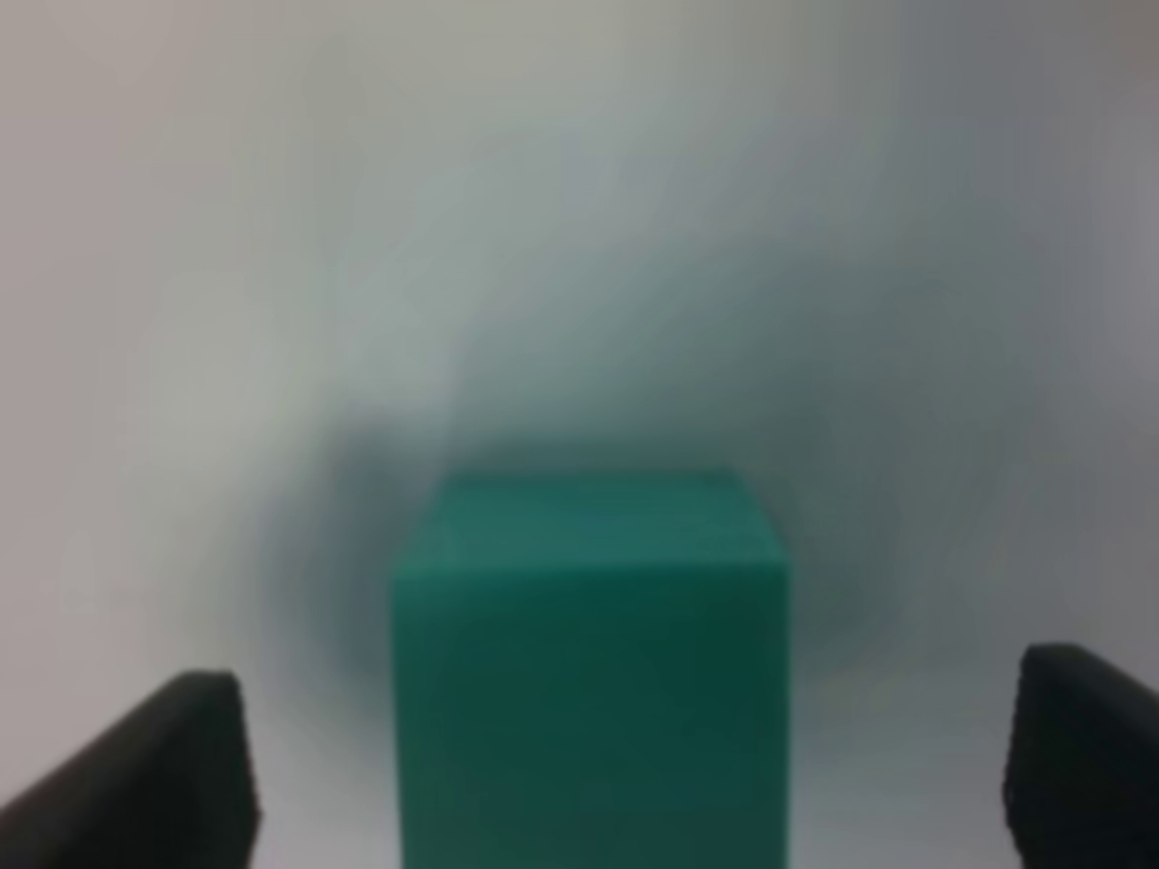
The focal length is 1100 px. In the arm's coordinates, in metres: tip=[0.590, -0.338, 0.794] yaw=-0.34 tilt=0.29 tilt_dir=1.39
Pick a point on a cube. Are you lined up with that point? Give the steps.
Cube: pixel (591, 670)
Spot straight below the gripper: (606, 710)
Error right in the picture: about -0.002 m
Error up in the picture: about 0.008 m
Picture right, in the arm's axes = (cos(yaw), sin(yaw)) = (cos(-0.34), sin(-0.34)) = (0.943, -0.333)
Picture up, in the arm's axes = (-sin(yaw), cos(yaw)) = (0.333, 0.943)
Move = error right * picture right + error up * picture up = -0.002 * (0.943, -0.333) + 0.008 * (0.333, 0.943) = (0.001, 0.008) m
Goal = tip + move = (0.590, -0.338) + (0.001, 0.008) = (0.591, -0.330) m
Distance to move = sqrt(0.001^2 + 0.008^2) = 0.008 m
Lined up (within 0.02 m)? 0.008 < 0.02, so yes
